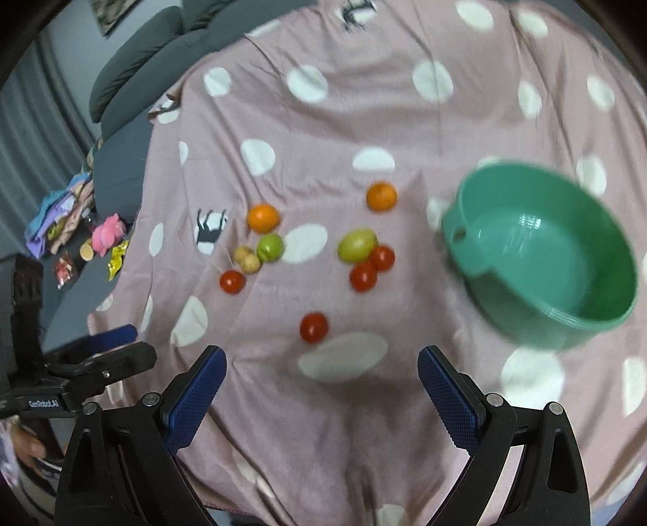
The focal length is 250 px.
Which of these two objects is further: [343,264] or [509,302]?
[343,264]

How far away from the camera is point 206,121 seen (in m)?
0.365

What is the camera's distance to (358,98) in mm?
308

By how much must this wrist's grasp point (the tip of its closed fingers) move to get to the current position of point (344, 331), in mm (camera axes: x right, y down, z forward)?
(19, 12, 92)

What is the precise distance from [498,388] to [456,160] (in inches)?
13.31

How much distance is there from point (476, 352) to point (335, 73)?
0.404 metres

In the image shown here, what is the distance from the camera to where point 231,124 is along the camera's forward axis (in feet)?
1.170

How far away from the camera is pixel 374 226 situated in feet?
0.986

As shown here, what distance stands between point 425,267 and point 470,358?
98 millimetres

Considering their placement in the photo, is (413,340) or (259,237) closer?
(413,340)

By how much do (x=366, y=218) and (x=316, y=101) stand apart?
8.31 inches

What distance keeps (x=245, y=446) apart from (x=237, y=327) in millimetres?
126

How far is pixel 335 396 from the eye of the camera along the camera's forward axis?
0.550ft

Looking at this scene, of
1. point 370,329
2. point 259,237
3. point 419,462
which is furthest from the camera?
point 259,237

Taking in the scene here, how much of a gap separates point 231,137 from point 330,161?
180mm

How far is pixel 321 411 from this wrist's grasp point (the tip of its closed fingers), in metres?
0.074

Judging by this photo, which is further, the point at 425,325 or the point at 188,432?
the point at 425,325

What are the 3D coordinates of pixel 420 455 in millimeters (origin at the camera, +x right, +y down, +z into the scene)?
(66, 119, 126)

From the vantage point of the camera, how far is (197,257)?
1.194ft

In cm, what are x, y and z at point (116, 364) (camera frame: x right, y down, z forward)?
(-11.9, 5.0, 10.1)

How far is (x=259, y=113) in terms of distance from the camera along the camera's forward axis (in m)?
0.357

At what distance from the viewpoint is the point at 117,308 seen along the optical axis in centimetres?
35.3

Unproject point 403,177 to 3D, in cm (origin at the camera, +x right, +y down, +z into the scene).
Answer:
(11.2, -13.8, 31.1)

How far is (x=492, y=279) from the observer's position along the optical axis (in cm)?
14.4

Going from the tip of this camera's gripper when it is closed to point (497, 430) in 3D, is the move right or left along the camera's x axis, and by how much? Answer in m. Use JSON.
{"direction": "right", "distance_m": 0.050}

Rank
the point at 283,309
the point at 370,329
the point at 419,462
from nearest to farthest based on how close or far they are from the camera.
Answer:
1. the point at 419,462
2. the point at 370,329
3. the point at 283,309

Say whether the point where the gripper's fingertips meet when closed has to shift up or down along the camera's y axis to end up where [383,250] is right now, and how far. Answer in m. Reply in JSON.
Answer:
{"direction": "up", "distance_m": 0.063}
